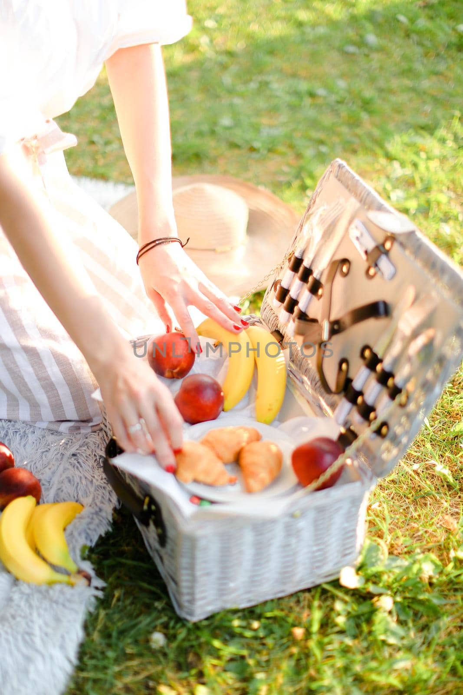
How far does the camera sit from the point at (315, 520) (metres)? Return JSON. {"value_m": 1.30}
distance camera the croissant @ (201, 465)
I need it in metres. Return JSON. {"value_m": 1.28}
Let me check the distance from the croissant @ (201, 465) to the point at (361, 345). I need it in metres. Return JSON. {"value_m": 0.29}
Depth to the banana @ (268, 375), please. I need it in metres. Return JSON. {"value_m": 1.44}
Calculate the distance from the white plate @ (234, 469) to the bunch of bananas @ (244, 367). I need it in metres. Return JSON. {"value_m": 0.18}
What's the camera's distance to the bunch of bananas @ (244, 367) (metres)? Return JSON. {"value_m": 1.45}
